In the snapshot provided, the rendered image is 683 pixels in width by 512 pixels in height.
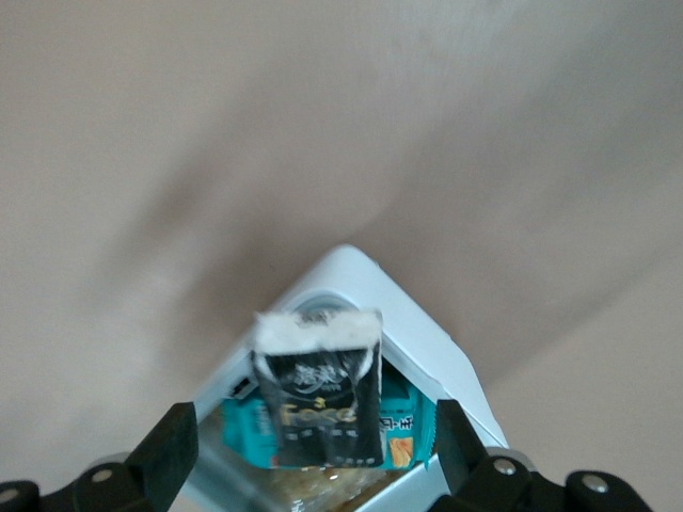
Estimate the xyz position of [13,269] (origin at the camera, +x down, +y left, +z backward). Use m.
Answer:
(0.010, 0.270, -0.334)

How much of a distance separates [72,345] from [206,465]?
197 mm

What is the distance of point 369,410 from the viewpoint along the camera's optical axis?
6.60 inches

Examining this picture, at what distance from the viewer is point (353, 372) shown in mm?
157

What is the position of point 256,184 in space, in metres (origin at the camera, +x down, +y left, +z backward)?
(-0.053, 0.063, -0.295)

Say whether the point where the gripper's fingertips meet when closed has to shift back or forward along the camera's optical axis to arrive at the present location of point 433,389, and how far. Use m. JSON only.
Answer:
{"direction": "forward", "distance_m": 0.030}

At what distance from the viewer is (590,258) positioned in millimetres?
288

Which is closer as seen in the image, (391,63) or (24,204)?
(391,63)

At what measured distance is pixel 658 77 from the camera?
0.835ft

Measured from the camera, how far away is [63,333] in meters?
0.346

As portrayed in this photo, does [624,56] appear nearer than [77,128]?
Yes

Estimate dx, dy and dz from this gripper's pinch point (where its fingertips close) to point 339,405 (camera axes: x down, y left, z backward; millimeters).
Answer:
(-1, -9, 0)

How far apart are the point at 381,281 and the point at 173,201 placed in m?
0.166

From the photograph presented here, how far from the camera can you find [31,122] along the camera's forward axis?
0.299 meters

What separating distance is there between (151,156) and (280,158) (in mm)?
95

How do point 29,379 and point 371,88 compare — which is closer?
point 371,88

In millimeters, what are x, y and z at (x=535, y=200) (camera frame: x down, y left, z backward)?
(-39, -130, -281)

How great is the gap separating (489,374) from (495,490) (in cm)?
23.9

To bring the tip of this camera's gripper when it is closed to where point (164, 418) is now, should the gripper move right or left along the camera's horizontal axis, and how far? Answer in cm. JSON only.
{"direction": "left", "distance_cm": 4.8}

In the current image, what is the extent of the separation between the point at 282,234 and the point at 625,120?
9.48 inches

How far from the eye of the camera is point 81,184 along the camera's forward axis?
0.308 metres

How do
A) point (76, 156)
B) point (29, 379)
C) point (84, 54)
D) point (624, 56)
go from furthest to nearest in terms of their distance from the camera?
point (29, 379)
point (76, 156)
point (84, 54)
point (624, 56)

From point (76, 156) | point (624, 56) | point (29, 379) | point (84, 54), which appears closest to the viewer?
point (624, 56)

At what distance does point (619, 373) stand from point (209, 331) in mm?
318

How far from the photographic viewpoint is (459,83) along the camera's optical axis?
0.871ft

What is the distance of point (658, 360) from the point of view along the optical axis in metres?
0.304

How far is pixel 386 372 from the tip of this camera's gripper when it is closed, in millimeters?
61
